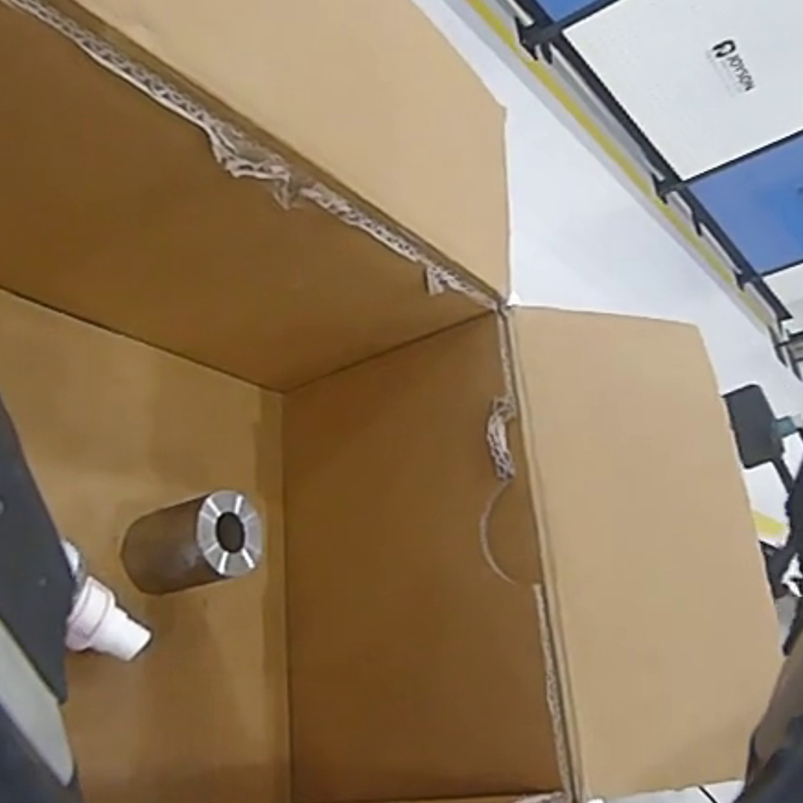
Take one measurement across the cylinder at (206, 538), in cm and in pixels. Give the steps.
Actual size ≈ 6.2 cm
Endpoints: (122, 560), (261, 525)
Size in the image = √((261 − 122)² + (560 − 525)²) = 143 px
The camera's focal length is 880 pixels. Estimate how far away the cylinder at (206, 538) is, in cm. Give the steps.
Distance from the camera = focal length × actual size ÷ size in the image = 880 × 6.2 ÷ 143 = 38.2 cm
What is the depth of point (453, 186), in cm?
42.3
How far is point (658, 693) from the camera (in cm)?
38.0
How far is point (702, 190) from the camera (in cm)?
422.9
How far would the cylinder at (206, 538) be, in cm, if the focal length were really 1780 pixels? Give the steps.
Distance from the camera = focal length × actual size ÷ size in the image = 1780 × 6.2 ÷ 143 = 77.2 cm
